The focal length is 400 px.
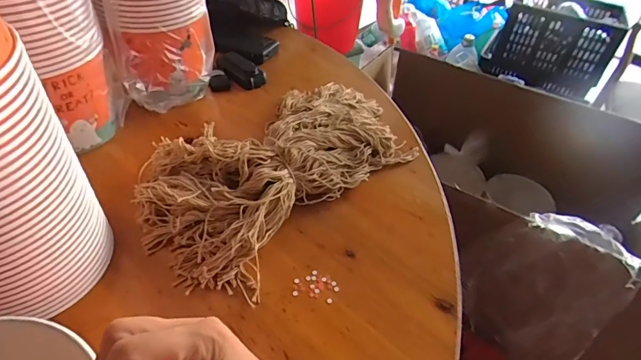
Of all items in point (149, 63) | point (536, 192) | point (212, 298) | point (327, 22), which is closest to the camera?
point (212, 298)

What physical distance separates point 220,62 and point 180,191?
1.204 ft

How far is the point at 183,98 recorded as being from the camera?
2.130 feet

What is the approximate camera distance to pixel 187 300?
1.390ft

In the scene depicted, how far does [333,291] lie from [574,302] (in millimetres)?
432

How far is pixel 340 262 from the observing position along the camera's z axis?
46.9 cm

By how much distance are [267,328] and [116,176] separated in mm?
322

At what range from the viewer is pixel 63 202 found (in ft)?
1.336

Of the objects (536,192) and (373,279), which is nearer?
(373,279)

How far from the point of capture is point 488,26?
2006 millimetres

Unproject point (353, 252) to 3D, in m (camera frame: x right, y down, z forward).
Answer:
(0.039, 0.087, 0.482)

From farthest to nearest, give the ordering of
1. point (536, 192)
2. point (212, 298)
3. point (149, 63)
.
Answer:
point (536, 192) > point (149, 63) > point (212, 298)

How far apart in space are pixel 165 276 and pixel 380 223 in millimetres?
266

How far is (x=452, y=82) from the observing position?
3.498ft

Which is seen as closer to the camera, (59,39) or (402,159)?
(59,39)

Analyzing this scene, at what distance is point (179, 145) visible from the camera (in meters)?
0.499

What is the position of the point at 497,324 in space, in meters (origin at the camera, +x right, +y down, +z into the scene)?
(0.315, 0.258, 0.717)

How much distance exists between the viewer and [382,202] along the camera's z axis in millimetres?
546

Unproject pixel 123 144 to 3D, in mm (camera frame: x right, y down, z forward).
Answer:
(-298, -54, 607)

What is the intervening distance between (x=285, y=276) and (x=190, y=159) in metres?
0.185

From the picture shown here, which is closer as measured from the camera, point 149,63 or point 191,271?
point 191,271

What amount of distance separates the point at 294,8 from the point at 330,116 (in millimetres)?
1208

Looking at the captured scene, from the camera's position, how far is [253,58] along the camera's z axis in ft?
2.541
